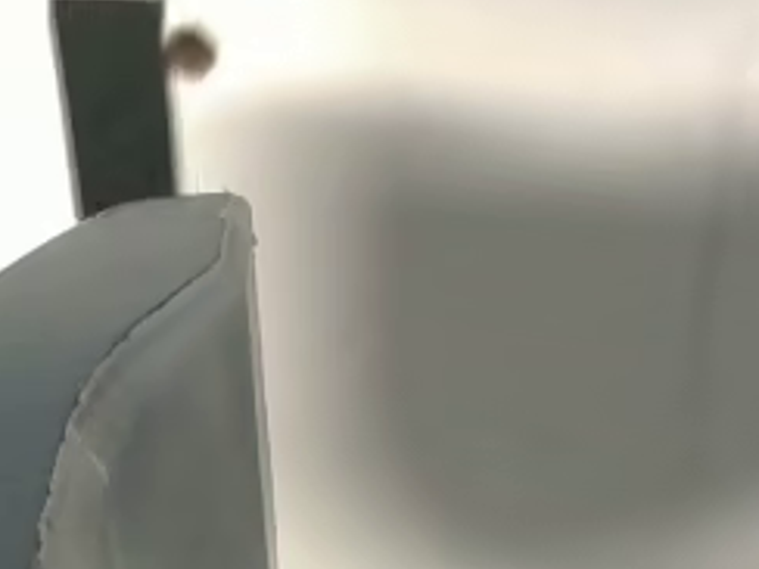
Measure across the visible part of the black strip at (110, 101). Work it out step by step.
True size: about 1.9 cm
Edges: (63, 106), (169, 97)
Size in pixels = sqrt((169 - 63)^2 + (106 - 97)^2) = 106 px
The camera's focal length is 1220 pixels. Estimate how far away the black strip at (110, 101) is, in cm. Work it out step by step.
Distance from the camera = focal length * true size / size in pixels = 1220 * 1.9 / 106 = 21.9 cm
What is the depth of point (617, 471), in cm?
23.2
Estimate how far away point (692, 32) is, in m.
0.187
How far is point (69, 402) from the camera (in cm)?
8.8
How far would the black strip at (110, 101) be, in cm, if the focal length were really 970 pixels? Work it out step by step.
Distance from the camera = focal length * true size / size in pixels = 970 * 1.9 / 106 = 17.4 cm
